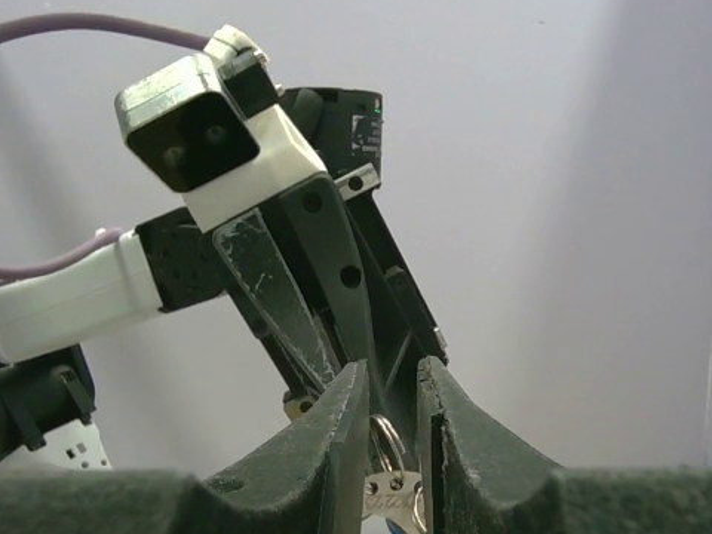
Is pixel (565, 85) or is pixel (18, 221) the farther one from the camera? pixel (565, 85)
So how far away from us is pixel (206, 132) in this picture (cm)? about 23.0 cm
depth of pixel (192, 358)
I need it in cm. about 72.2 cm
Which is nearer in depth, pixel (122, 295) or pixel (668, 18)? pixel (122, 295)
Compute the depth of pixel (285, 463) in camera coordinates. I need it in cm. about 7.9 cm
